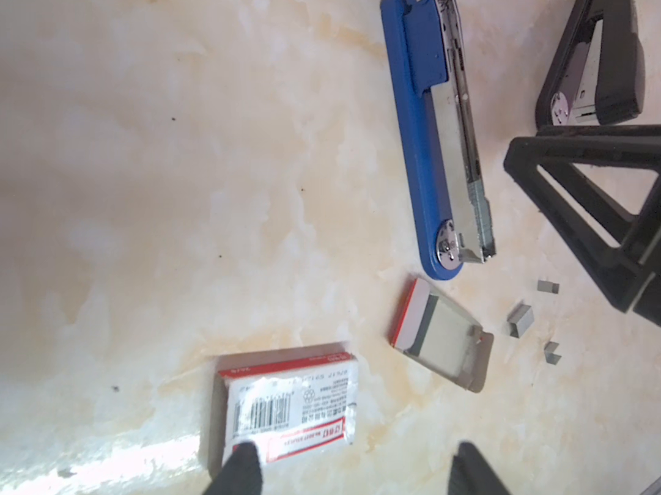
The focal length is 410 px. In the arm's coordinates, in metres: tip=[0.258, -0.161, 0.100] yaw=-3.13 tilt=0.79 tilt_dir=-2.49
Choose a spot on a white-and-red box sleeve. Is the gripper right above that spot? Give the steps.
White-and-red box sleeve: pixel (290, 412)
Where the gripper would land: (202, 362)
Offset right in the image: about 0.034 m
Offset up in the image: about -0.024 m
Image right, in the arm's axes = (cos(yaw), sin(yaw)) = (cos(-3.13), sin(-3.13)) = (-1.000, -0.012)
Image up, in the arm's axes = (-sin(yaw), cos(yaw)) = (0.012, -1.000)
Move = offset right * image right + offset up * image up = 0.034 * (-1.000, -0.012) + (-0.024) * (0.012, -1.000) = (-0.034, 0.024) m
Target = tip + move = (0.258, -0.161) + (-0.034, 0.024) = (0.224, -0.137) m
Length of the move = sqrt((-0.034)^2 + 0.024^2) = 0.042 m
Lined up (within 0.02 m)? 0.042 >= 0.02, so no
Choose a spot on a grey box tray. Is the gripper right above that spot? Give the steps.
Grey box tray: pixel (443, 338)
Where the gripper would land: (202, 362)
Offset right in the image: about 0.148 m
Offset up in the image: about -0.016 m, ignoring height (the point only appears above the landing spot because of the viewpoint)
Image right, in the arm's axes = (cos(yaw), sin(yaw)) = (cos(-3.13), sin(-3.13)) = (-1.000, -0.012)
Image up, in the arm's axes = (-sin(yaw), cos(yaw)) = (0.012, -1.000)
Move = offset right * image right + offset up * image up = 0.148 * (-1.000, -0.012) + (-0.016) * (0.012, -1.000) = (-0.148, 0.014) m
Target = tip + move = (0.258, -0.161) + (-0.148, 0.014) = (0.110, -0.147) m
Length of the move = sqrt((-0.148)^2 + 0.014^2) = 0.149 m
Lined up (within 0.02 m)? 0.149 >= 0.02, so no
